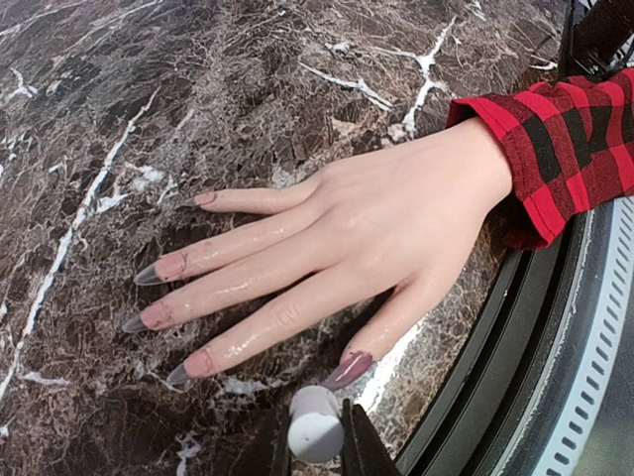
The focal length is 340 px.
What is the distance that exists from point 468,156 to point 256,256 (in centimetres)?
11.6

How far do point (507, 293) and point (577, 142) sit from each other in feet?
0.358

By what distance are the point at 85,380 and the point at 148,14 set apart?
0.917ft

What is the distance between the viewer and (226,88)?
0.660 feet

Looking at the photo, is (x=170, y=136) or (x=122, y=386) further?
(x=170, y=136)

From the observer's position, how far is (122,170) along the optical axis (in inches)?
6.93

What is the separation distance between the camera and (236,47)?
0.707 ft

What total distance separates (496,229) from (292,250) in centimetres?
13.0

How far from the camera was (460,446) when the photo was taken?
0.143 m

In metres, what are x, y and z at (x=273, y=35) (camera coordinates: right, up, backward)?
(-0.026, 0.153, -0.223)

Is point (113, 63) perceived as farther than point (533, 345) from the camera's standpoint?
Yes

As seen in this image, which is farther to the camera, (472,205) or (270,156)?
(270,156)

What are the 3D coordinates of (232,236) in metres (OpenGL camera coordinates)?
(-0.033, 0.001, -0.143)

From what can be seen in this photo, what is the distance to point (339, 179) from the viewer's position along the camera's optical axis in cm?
15.7

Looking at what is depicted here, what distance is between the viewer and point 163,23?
0.726ft

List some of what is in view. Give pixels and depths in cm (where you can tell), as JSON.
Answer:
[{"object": "red-and-black plaid sleeve", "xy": [564, 138], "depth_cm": 16.1}, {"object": "thumb nail", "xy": [349, 368], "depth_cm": 13.0}, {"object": "small white cylindrical cap", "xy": [315, 424], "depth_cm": 7.9}, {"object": "nails", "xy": [139, 320]}]

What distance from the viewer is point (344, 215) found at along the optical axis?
144 mm

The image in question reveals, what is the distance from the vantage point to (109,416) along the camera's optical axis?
13.3cm
